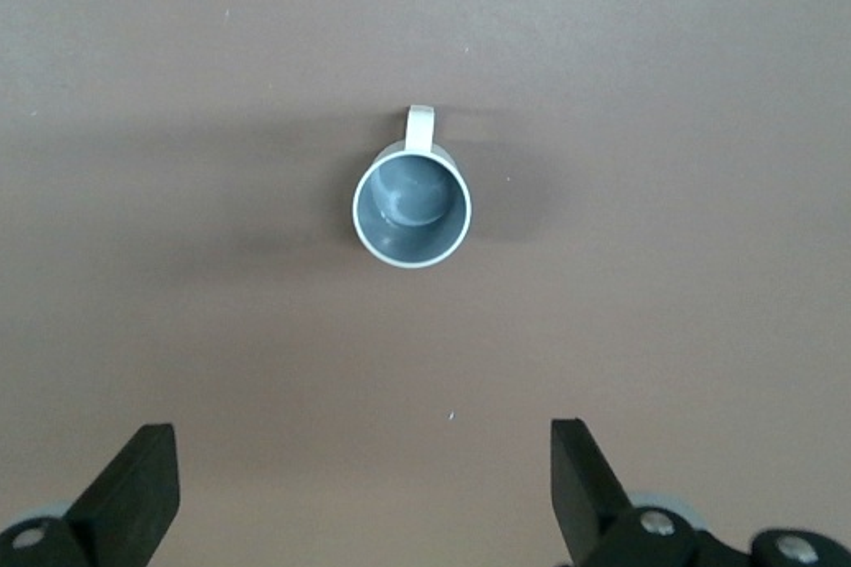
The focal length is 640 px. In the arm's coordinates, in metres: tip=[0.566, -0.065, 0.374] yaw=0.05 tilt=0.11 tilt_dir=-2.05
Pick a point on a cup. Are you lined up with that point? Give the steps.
Cup: at (413, 209)
Spot straight below the gripper: (414, 178)
Offset right in the image ≈ -0.002 m
Offset up in the image ≈ -0.027 m
Image right, in the arm's axes = (cos(yaw), sin(yaw)) = (cos(0.05), sin(0.05)) = (0.999, 0.050)
Image up, in the arm's axes = (-sin(yaw), cos(yaw)) = (-0.050, 0.999)
Move = offset right × image right + offset up × image up = -0.002 × (0.999, 0.050) + (-0.027) × (-0.050, 0.999) = (-0.001, -0.027) m
Goal = tip + move = (0.566, -0.065) + (-0.001, -0.027) = (0.565, -0.092) m
Distance to move = √((-0.001)² + (-0.027)²) = 0.027 m
Lined up (within 0.02 m)? 0.027 ≥ 0.02, so no
